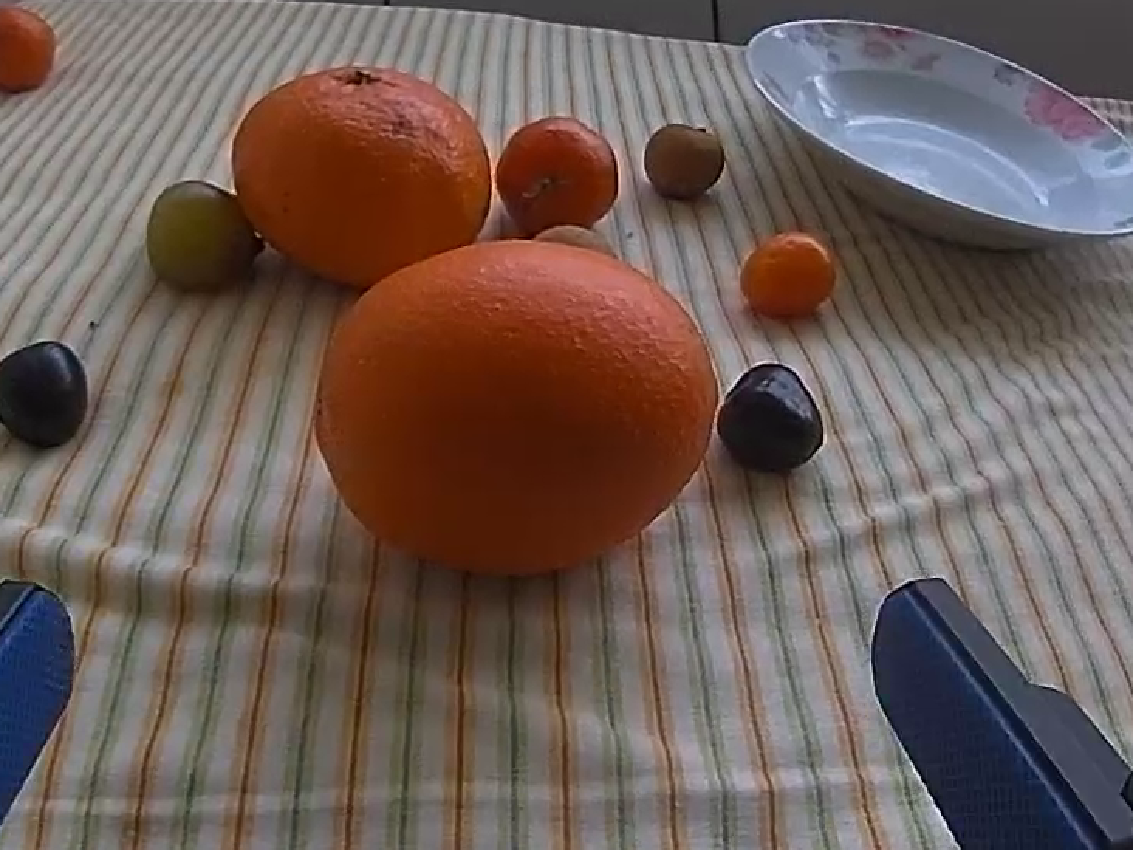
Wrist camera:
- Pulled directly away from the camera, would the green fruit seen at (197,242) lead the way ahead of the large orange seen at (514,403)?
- Yes.
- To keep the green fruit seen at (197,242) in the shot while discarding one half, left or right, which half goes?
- Right.
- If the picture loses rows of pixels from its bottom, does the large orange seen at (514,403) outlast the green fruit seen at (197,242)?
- No.
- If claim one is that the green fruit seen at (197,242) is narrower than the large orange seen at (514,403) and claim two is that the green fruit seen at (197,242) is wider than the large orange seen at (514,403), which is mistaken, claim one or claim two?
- Claim two.
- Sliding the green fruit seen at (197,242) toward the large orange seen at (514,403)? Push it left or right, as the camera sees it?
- Right.
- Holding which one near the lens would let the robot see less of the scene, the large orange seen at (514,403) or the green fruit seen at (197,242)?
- The large orange.
